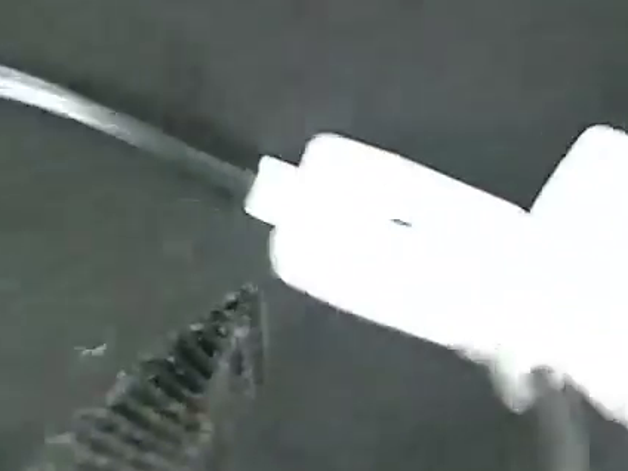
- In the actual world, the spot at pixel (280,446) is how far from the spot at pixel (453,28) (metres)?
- 0.103 m
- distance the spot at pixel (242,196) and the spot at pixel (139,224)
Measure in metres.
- 0.022 m
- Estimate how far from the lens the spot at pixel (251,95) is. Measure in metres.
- 0.135 m
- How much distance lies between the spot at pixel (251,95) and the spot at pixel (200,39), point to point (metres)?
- 0.014 m
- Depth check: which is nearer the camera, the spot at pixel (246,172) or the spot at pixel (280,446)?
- The spot at pixel (246,172)
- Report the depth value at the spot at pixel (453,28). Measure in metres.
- 0.134 m
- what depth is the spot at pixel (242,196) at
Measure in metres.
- 0.141 m
